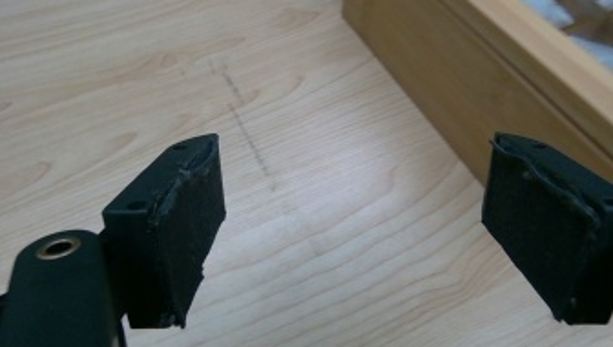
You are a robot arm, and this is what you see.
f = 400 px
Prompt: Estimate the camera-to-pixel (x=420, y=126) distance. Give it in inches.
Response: Approx. 10.1 inches.

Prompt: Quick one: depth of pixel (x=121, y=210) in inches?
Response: Approx. 2.8 inches.

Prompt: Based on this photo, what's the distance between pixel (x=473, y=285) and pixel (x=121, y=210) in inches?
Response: Approx. 7.1 inches.

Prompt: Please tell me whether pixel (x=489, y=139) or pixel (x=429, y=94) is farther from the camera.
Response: Pixel (x=429, y=94).

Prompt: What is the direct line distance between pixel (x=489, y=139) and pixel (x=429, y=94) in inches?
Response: Approx. 2.1 inches.

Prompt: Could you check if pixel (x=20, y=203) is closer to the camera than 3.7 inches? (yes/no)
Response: No.

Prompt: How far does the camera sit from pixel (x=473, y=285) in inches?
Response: Approx. 7.8 inches.

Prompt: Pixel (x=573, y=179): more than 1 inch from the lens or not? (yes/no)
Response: Yes.

